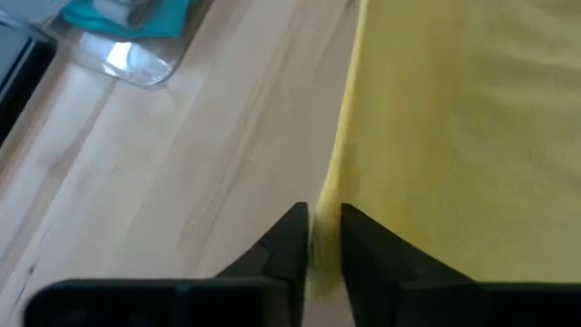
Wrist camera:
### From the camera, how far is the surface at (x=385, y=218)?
roughly 17.3 cm

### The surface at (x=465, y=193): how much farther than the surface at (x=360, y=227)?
roughly 9.5 cm

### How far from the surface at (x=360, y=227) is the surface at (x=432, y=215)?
roughly 11.4 cm

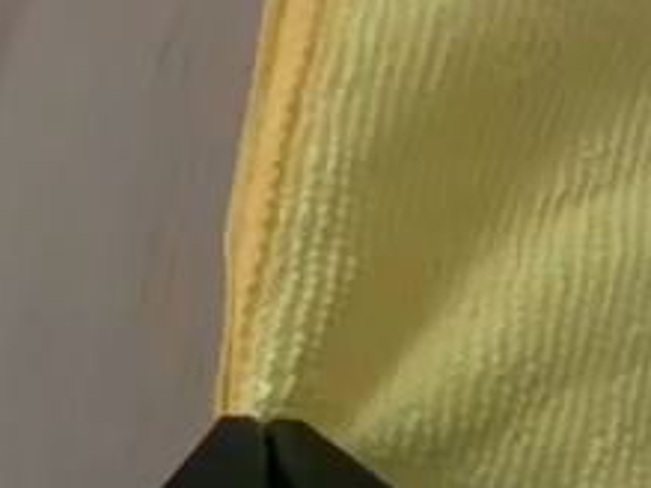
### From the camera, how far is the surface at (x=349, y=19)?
roughly 12.0 cm

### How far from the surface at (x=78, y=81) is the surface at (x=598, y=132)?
roughly 7.3 cm

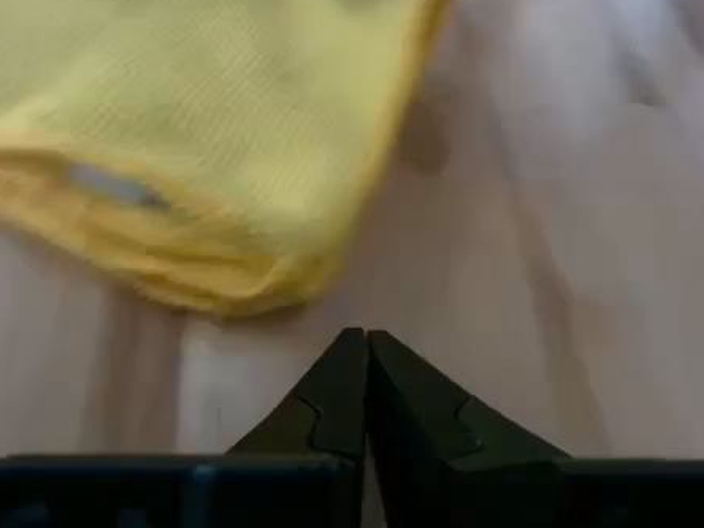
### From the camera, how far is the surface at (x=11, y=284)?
roughly 10.1 cm

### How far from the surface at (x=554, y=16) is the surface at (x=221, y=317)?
roughly 19.8 cm

